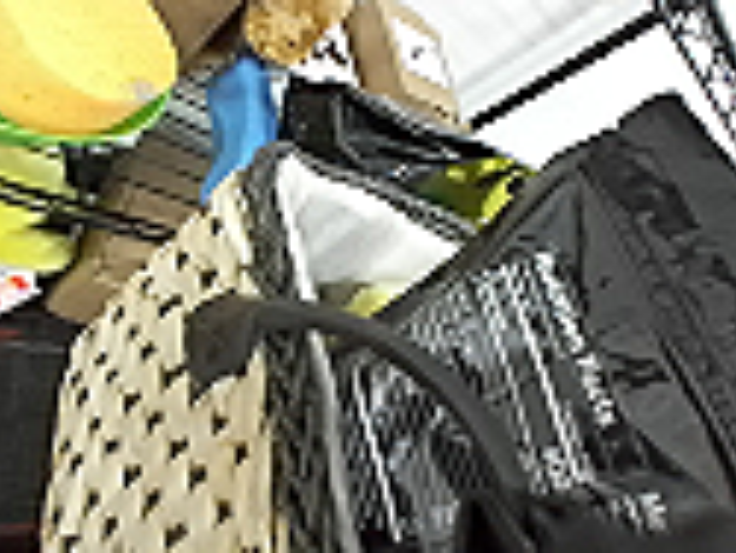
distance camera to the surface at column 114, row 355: 26.2 cm
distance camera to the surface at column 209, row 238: 24.1 cm
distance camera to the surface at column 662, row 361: 16.3 cm
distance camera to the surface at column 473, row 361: 19.4 cm
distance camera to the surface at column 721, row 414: 14.8 cm
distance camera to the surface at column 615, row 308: 17.7 cm
